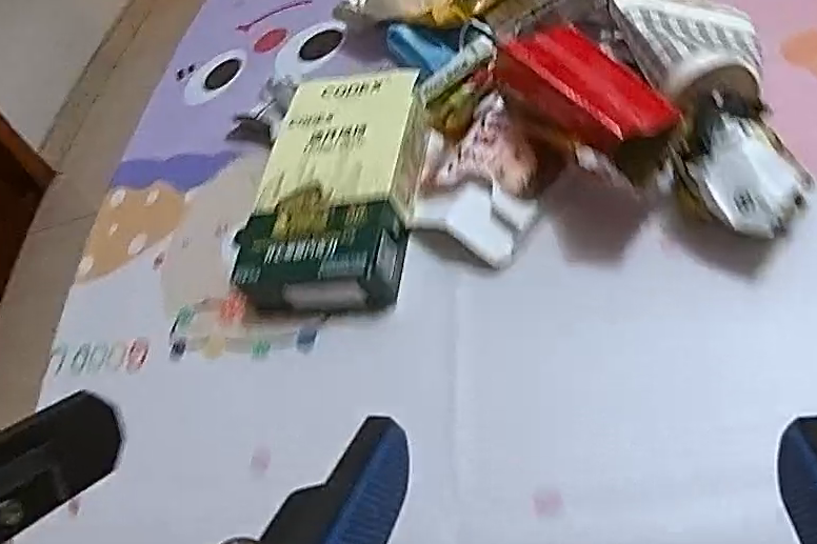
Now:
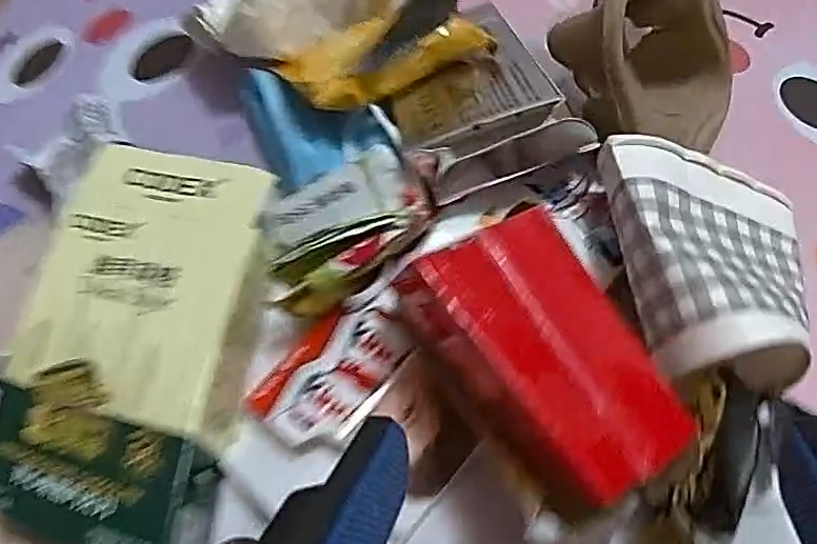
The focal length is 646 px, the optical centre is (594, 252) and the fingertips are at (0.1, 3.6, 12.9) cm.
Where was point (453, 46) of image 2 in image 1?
out of view
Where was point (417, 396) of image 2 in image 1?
[521, 146]
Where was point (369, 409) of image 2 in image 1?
[494, 155]
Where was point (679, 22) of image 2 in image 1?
out of view
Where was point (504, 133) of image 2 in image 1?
[547, 6]
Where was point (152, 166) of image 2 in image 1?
[339, 85]
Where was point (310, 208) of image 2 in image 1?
[444, 77]
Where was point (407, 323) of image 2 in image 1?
[511, 110]
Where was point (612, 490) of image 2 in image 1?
[627, 136]
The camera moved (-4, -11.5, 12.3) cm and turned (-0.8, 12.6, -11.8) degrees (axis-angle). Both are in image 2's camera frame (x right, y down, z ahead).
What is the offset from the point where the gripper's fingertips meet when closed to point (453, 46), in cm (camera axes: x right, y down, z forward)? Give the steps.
In image 1: out of view, so can't triangulate
Estimated depth ≈ 23.5 cm
Right of the camera ≈ -5.4 cm
Down from the camera ≈ -7.9 cm
From the fingertips = (right, down, depth) − fingertips = (-5.4, -7.9, 23.5) − (0.1, 3.6, 12.9) = (-5.5, -11.5, 10.6) cm
Would closing now pinch that exact spot? no
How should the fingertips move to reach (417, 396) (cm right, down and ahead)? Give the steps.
In image 1: (521, 146)
Lens distortion: small
Without the rotation = (521, 146) rotated by (0.8, -12.6, 11.8) degrees = (398, 103)
Parallax in y = 103 − 396 = -293 px
Pixels from centre = 103 − 252 = -149 px
Depth = (focal length × move down − pixels from centre × move ahead) ÷ parallax = (646 × (-11.5) − (-149) × 12.3) ÷ (-293) = (-7429 − (-1832.7)) ÷ (-293) = -5596.3 ÷ (-293) = 19.1 cm
Right of the camera ≈ -5.5 cm
Down from the camera ≈ 4.5 cm
From the fingertips = (right, down, depth) − fingertips = (-5.5, 4.5, 19.1) − (0.1, 3.6, 12.9) = (-5.6, 0.9, 6.2) cm
Would closing now pinch that exact spot? no
